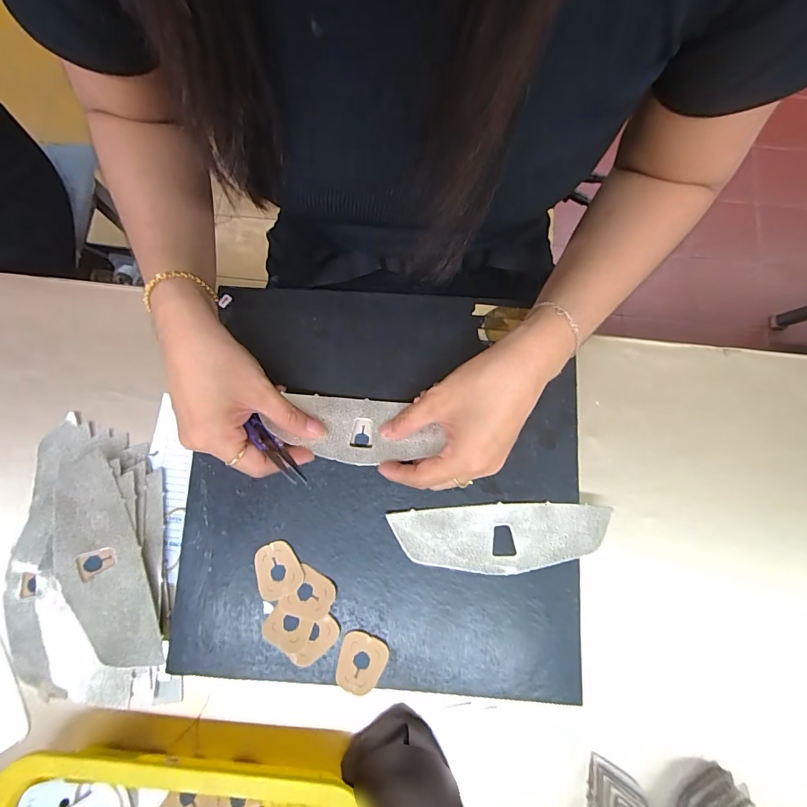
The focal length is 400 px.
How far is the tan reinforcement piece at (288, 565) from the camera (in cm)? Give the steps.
Opposite edges: (266, 544), (288, 595)
True span ≈ 4.1 cm
Apparent span = √((288 − 266)² + (595 − 544)²) = 56 px
Distance = focal length × true span / apparent span = 400 × 4.1 / 56 = 29.3 cm
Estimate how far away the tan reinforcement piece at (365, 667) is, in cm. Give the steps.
Opposite edges: (372, 635), (347, 692)
True span ≈ 4.4 cm
Apparent span = √((372 − 347)² + (692 − 635)²) = 62 px
Distance = focal length × true span / apparent span = 400 × 4.4 / 62 = 28.4 cm
